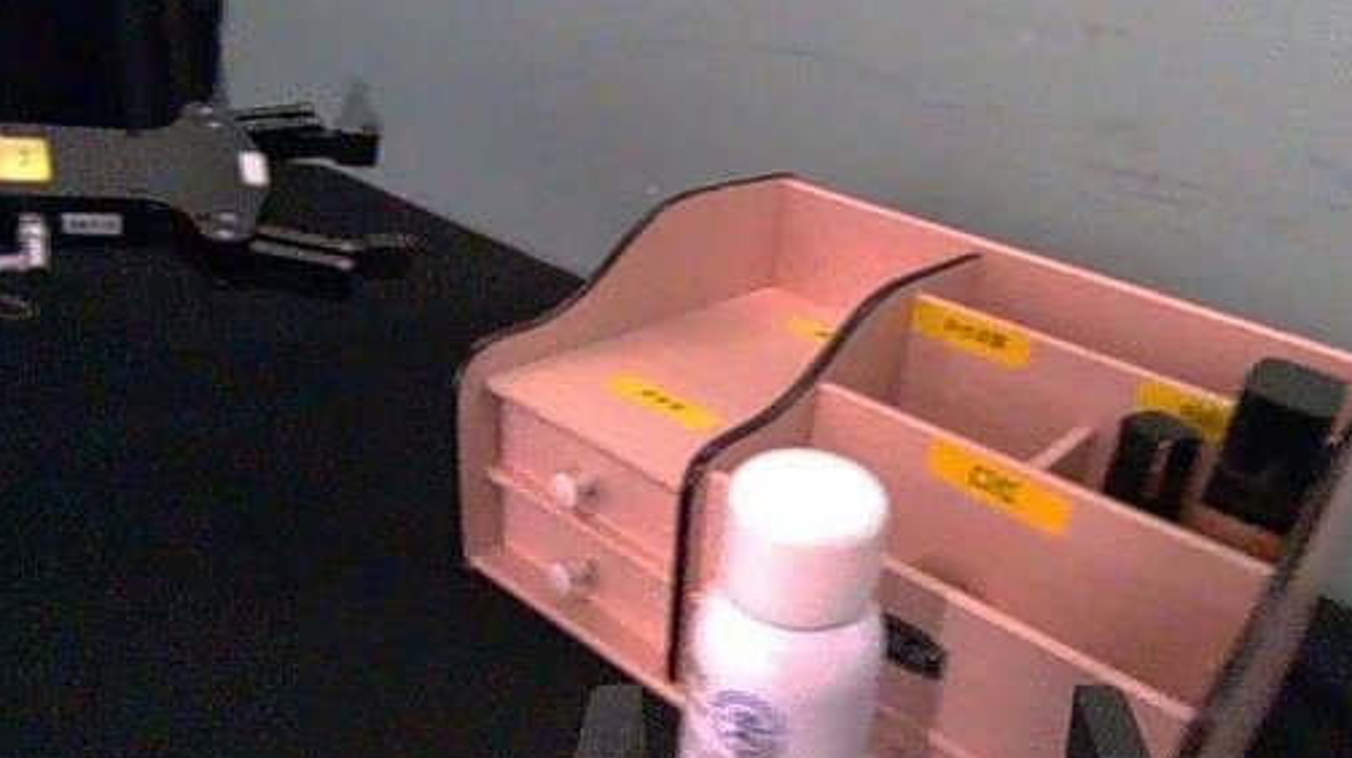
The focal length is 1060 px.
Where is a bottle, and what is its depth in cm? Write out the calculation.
Location: (788, 646)
Edge pixels: (685, 695), (865, 728)
Apparent size = √((865 − 685)² + (728 − 695)²) = 183 px
Real size ≈ 4.1 cm
Depth = focal length × real size / apparent size = 1060 × 4.1 / 183 = 23.7 cm
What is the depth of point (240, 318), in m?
0.609
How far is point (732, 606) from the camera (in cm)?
22.8
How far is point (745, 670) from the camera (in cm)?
22.4
